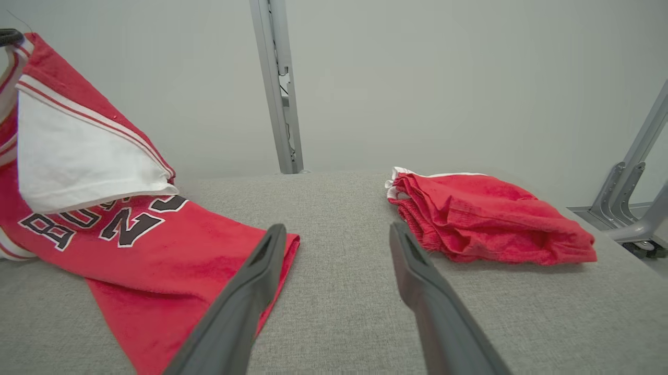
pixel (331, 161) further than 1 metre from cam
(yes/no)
No.
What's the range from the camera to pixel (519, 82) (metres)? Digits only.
0.619
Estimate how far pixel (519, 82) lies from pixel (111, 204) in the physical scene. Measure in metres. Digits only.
0.835
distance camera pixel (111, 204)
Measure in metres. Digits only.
0.266
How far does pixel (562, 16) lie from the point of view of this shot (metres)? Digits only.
0.545
